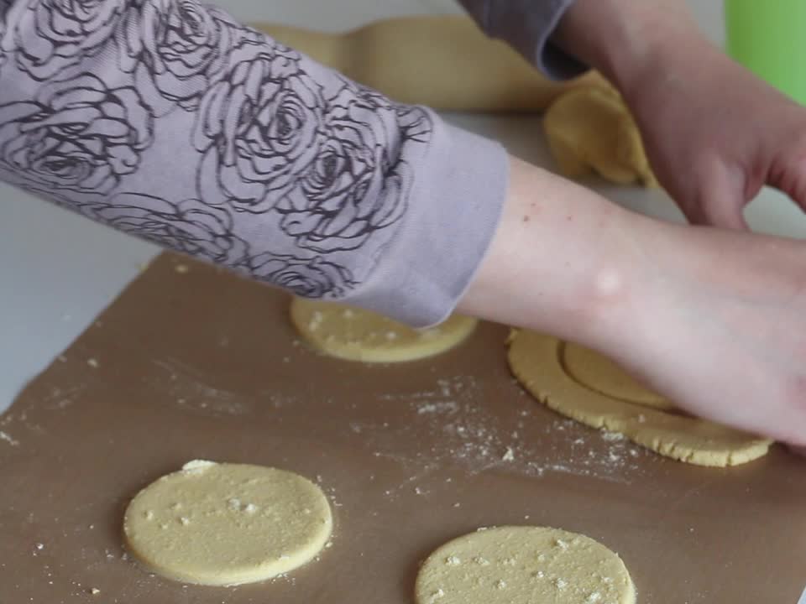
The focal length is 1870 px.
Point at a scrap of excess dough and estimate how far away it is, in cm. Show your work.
Location: (621, 412)
Endpoints: (507, 356), (748, 461)
Span in the image = sqrt((748 - 507)^2 + (461 - 356)^2) = 263 px
Actual span: about 11.8 cm
Distance = focal length * actual span / span in the image = 1870 * 11.8 / 263 = 83.9 cm
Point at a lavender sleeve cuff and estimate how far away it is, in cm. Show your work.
Location: (440, 229)
Endpoints: (399, 320), (483, 138)
Span in the image = sqrt((483 - 399)^2 + (320 - 138)^2) = 200 px
Actual span: about 7.6 cm
Distance = focal length * actual span / span in the image = 1870 * 7.6 / 200 = 71.1 cm
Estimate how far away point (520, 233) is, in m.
0.725
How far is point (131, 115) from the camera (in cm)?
65.5
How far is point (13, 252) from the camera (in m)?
0.979
